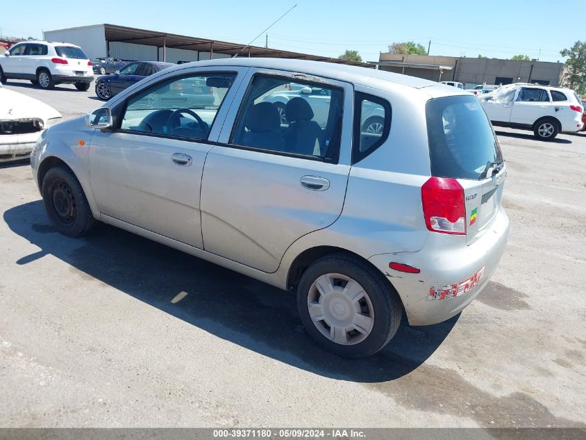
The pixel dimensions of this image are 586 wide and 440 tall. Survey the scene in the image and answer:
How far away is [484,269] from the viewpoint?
306 centimetres

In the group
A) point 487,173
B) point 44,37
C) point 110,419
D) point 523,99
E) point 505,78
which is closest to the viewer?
point 110,419

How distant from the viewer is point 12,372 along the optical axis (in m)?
2.72

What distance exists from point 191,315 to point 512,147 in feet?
43.3

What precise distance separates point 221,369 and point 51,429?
0.96m

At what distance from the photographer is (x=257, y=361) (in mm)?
3012

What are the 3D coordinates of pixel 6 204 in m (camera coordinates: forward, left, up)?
(5.47, 3.37, 0.18)

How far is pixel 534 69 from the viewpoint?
57.5 metres

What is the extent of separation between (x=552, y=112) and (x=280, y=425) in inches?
679

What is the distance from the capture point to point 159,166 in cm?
368

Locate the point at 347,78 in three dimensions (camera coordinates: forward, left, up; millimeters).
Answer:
(3051, -358, 926)

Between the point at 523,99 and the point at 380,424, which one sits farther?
the point at 523,99

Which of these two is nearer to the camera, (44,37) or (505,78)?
(44,37)

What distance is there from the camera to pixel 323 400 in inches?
106

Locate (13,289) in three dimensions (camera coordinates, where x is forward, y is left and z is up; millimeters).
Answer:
(3625, 2183, -542)

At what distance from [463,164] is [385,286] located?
2.96 ft

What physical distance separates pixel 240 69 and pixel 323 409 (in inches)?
96.5

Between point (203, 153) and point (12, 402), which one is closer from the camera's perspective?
point (12, 402)

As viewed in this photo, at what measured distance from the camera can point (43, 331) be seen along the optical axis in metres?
3.13

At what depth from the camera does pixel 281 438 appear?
7.89 ft

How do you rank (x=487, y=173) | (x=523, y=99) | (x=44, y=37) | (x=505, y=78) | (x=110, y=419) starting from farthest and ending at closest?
1. (x=505, y=78)
2. (x=44, y=37)
3. (x=523, y=99)
4. (x=487, y=173)
5. (x=110, y=419)

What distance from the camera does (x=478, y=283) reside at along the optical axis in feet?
9.99

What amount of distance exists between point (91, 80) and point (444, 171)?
19.5 metres
